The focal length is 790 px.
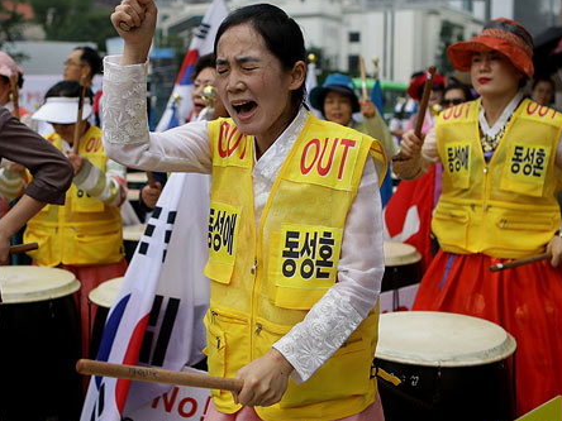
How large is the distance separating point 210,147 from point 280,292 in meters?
0.50

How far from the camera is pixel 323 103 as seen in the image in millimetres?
5595

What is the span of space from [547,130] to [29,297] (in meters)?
2.42

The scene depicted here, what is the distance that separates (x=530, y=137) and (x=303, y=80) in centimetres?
180

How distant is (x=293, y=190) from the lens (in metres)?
2.02

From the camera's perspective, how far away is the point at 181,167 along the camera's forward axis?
2192mm

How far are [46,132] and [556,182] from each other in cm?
341

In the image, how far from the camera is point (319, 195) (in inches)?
78.6

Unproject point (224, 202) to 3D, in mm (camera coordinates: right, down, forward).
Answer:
(-153, -21, 2150)

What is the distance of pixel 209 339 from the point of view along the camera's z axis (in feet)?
7.24

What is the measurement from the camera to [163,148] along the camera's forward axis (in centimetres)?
210

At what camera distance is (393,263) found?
4.42 m

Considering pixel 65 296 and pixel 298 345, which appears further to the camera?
pixel 65 296

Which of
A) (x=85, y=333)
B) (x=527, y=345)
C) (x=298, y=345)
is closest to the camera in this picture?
(x=298, y=345)

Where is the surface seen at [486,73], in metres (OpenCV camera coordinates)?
(0.93, -0.62, 3.60)

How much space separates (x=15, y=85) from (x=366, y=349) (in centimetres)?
317

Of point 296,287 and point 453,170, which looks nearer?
point 296,287

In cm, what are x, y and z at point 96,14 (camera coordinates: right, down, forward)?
(-1611, -1715, 6819)

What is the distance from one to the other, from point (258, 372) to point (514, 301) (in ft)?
6.73

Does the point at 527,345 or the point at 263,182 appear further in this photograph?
the point at 527,345

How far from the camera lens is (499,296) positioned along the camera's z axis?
3.55 m

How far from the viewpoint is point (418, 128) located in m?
3.20

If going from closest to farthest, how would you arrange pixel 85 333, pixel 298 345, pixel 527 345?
1. pixel 298 345
2. pixel 527 345
3. pixel 85 333
